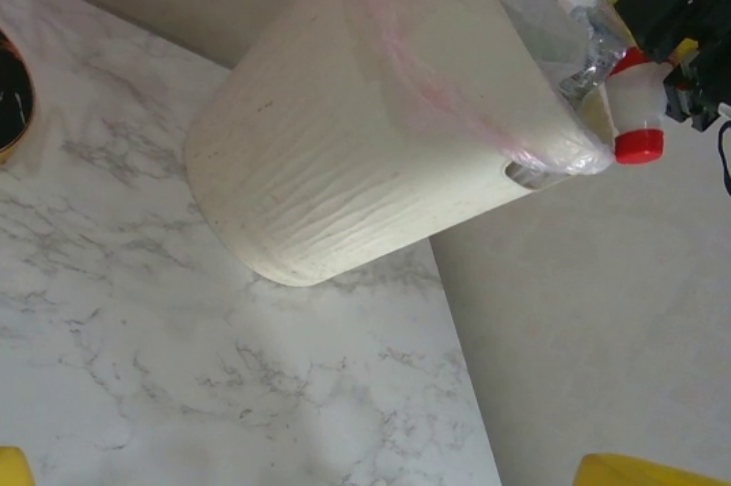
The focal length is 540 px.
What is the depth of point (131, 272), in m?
0.425
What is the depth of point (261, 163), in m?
0.435
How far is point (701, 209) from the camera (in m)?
0.624
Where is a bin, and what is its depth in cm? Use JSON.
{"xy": [366, 150], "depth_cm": 38.1}
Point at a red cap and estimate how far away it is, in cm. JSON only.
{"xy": [641, 146], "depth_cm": 39.5}
